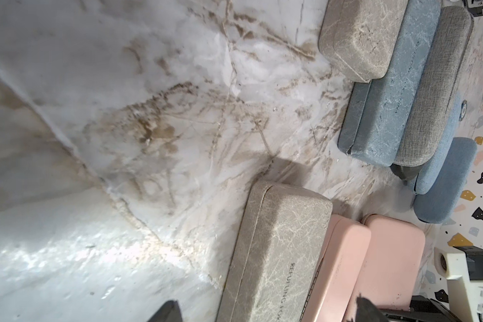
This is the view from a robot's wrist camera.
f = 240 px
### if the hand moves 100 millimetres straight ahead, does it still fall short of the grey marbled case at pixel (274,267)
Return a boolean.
False

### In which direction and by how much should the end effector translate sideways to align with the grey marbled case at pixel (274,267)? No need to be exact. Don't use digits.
Right: five millimetres

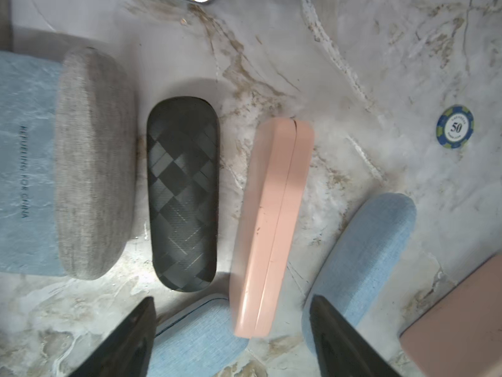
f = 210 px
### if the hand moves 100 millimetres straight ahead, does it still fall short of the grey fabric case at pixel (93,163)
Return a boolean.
False

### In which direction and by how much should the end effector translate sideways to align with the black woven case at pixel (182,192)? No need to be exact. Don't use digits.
Left: forty-three millimetres

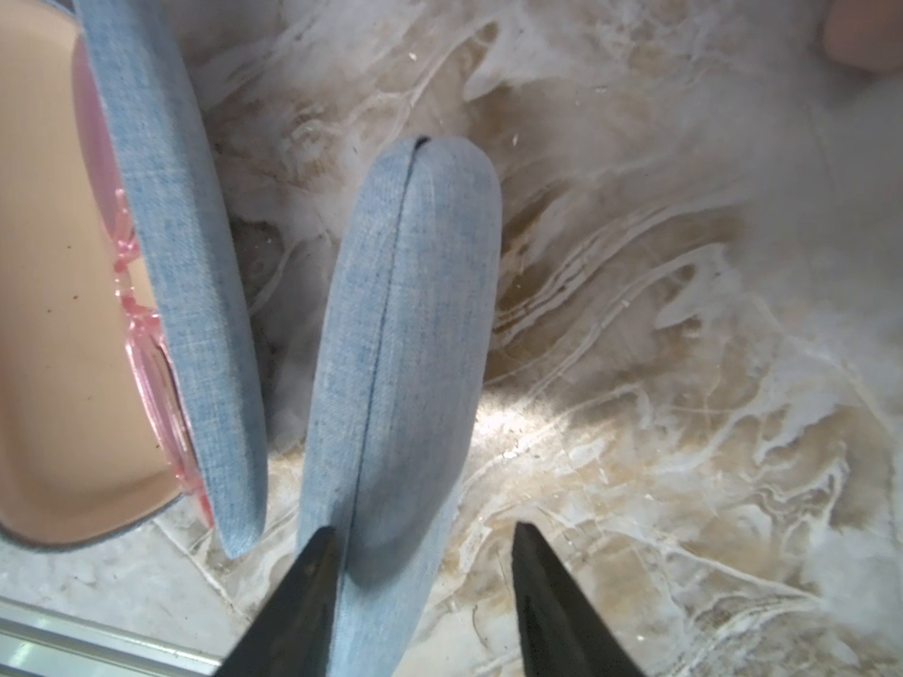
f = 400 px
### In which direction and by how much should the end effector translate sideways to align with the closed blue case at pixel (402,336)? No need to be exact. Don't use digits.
Left: six millimetres

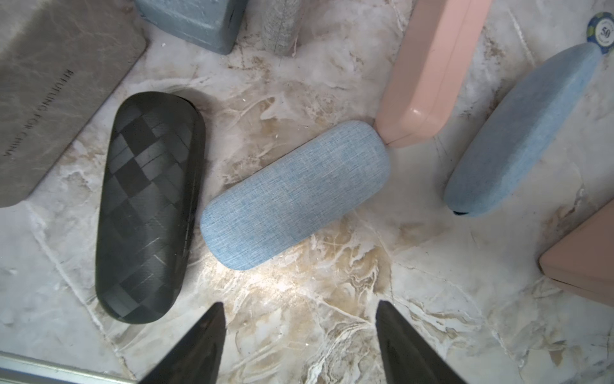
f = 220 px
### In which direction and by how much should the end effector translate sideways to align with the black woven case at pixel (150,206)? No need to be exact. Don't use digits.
Left: one hundred six millimetres

